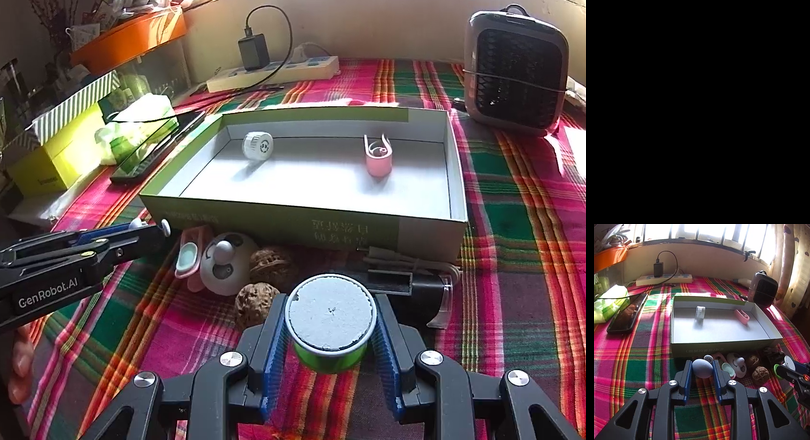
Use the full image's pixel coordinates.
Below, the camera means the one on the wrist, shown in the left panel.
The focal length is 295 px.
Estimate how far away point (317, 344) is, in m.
0.096
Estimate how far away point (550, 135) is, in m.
0.265
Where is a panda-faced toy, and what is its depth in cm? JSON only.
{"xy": [227, 264], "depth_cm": 16.9}
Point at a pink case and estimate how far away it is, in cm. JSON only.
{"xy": [189, 257], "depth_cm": 17.1}
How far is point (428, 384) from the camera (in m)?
0.071
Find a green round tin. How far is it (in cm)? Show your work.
Position in the image: (330, 324)
Edges: (291, 338), (376, 305)
Span in pixels = √((376 - 291)² + (338 - 305)²) = 91 px
True span ≈ 3.3 cm
Depth = focal length · true span / span in pixels = 295 · 3.3 / 91 = 10.7 cm
